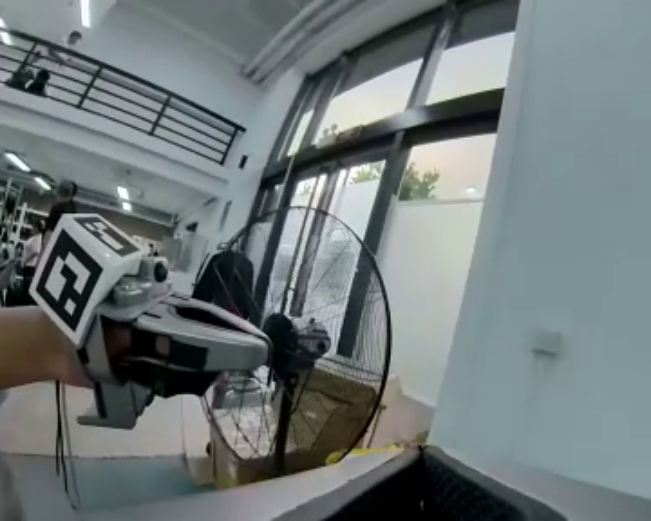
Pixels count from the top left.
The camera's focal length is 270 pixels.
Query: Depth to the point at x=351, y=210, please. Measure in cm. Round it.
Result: 239 cm from the camera.
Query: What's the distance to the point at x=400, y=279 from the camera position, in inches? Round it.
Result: The camera is 69 in from the point at x=400, y=279.
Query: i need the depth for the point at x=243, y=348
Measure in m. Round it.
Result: Maybe 0.21 m.
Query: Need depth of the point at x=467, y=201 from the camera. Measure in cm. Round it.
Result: 153 cm from the camera.
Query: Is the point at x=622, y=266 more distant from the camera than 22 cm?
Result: Yes
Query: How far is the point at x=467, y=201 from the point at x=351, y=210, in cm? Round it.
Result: Looks like 107 cm.
